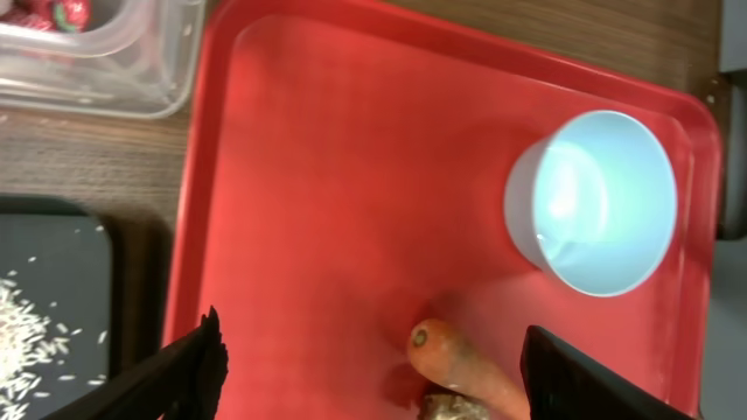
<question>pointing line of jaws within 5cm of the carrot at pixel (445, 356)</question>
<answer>no</answer>
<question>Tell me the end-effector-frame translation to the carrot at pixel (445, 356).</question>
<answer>4.3cm right, 10.5cm down and 9.4cm forward</answer>
